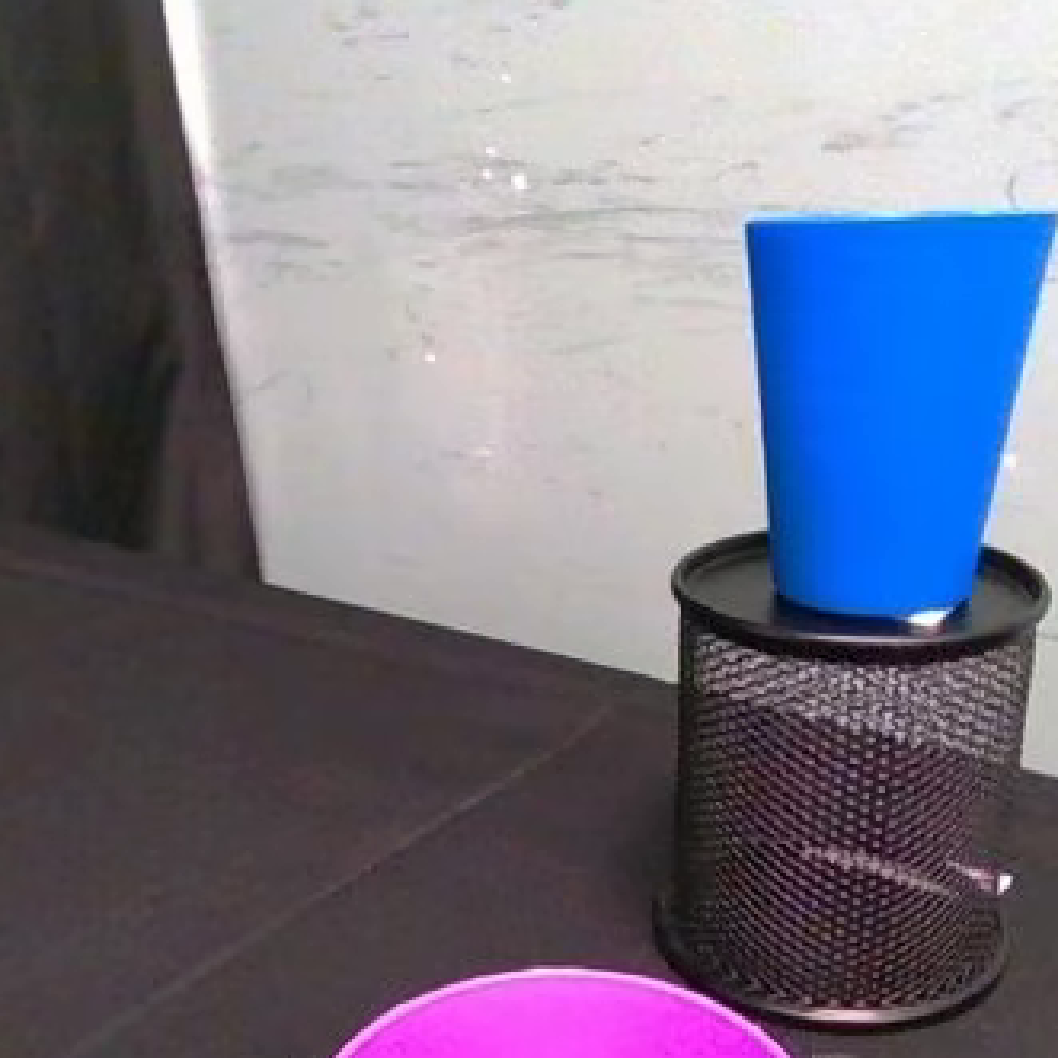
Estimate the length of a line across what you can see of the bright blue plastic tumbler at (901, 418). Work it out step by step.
Physical span: about 5.0 cm
Edges: (762, 418), (1011, 418)
Apparent span = 1011 - 762 = 249 px
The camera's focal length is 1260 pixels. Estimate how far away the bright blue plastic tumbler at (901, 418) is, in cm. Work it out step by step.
Distance from the camera = focal length * physical span / apparent span = 1260 * 5.0 / 249 = 25.3 cm
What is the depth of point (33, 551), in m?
0.722
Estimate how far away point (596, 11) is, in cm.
71.6
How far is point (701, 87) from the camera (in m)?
0.689
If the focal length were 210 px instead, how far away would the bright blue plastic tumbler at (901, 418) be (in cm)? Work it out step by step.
Distance from the camera = focal length * physical span / apparent span = 210 * 5.0 / 249 = 4.2 cm
